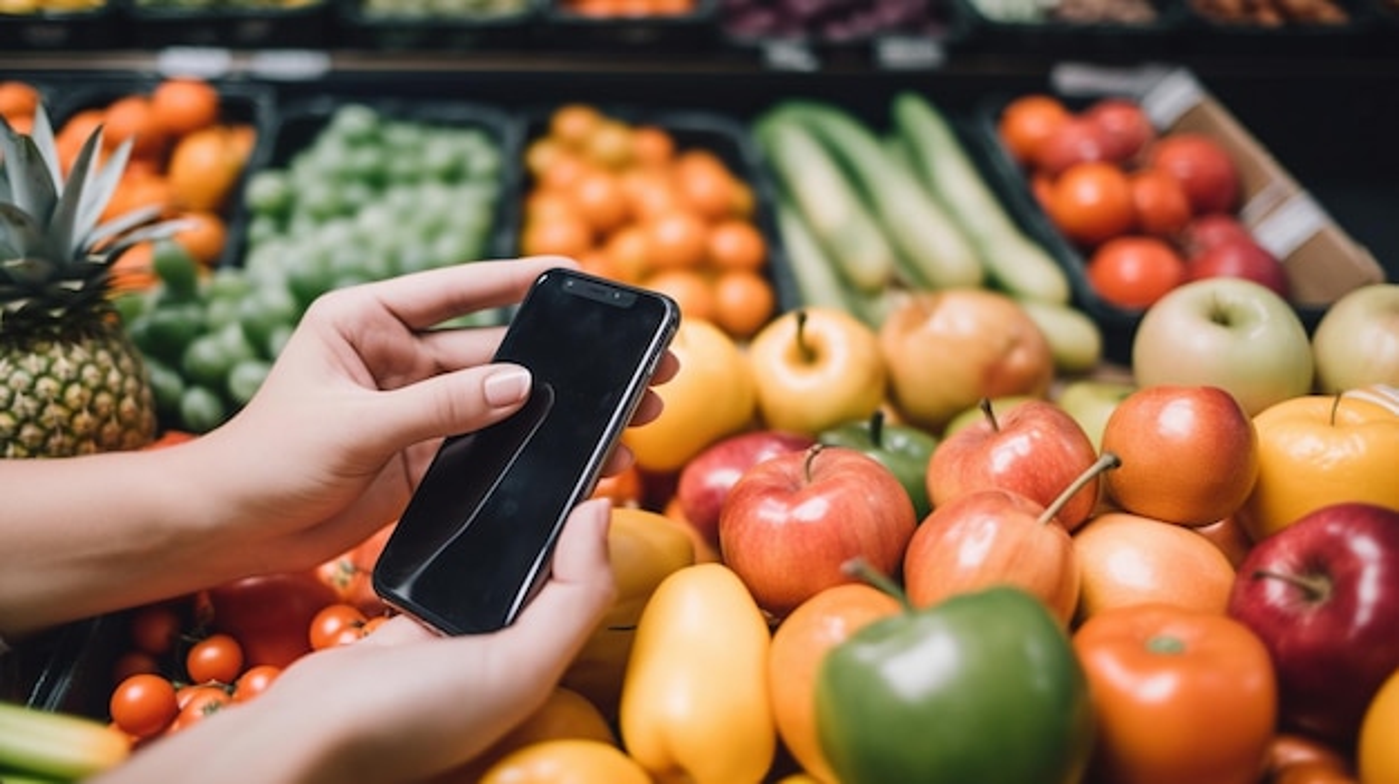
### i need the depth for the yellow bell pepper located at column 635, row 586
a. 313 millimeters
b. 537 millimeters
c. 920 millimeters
b.

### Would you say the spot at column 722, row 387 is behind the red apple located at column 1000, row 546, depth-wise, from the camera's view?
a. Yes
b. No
a.

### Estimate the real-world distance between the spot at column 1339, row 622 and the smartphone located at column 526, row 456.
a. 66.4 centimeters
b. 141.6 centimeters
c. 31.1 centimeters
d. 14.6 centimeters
c.

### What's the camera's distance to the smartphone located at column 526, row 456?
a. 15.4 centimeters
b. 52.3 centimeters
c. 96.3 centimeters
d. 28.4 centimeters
b.

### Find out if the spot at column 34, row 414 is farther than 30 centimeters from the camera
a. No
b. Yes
b.

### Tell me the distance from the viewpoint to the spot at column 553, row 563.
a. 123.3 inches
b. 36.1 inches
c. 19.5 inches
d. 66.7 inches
c.

